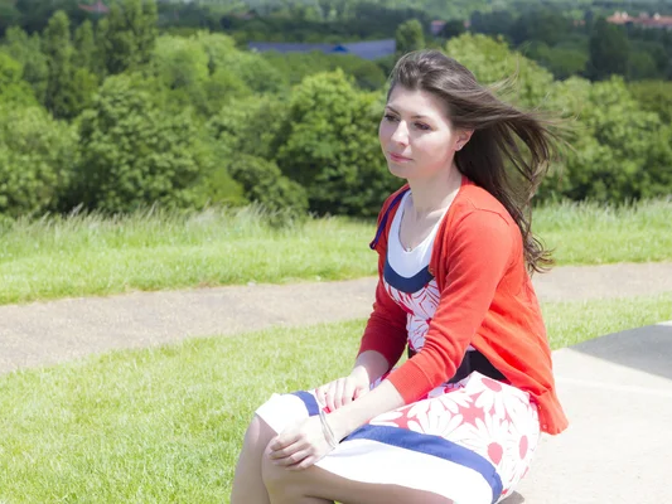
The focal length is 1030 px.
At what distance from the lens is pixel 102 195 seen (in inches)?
2113

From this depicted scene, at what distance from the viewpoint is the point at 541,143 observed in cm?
286

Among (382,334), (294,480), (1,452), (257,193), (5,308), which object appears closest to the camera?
(294,480)

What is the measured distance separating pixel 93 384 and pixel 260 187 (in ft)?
168

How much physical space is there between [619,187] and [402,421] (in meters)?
51.5

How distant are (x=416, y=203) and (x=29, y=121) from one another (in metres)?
61.9

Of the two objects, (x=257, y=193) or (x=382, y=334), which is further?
(x=257, y=193)

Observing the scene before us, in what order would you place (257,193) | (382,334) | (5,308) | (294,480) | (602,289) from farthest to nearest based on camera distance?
(257,193) → (602,289) → (5,308) → (382,334) → (294,480)

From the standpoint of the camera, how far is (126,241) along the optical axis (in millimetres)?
8892

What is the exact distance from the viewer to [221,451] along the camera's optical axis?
3877mm

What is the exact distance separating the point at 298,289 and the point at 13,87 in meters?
77.6

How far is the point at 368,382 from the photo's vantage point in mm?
2757

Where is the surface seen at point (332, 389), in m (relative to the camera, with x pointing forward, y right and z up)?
(2.69, -0.01, -0.36)

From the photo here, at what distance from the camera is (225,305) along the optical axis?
6.78m

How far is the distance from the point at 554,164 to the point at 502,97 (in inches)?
10.2

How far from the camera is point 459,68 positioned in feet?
8.75

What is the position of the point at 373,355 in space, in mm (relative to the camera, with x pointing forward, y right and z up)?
(2855, 105, -289)

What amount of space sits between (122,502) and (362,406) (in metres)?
1.34

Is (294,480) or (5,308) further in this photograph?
(5,308)

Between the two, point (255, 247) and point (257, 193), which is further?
point (257, 193)

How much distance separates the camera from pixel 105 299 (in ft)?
22.2

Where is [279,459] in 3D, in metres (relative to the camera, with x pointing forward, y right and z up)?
(2.39, -0.13, -0.48)

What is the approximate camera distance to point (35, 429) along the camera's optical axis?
430cm
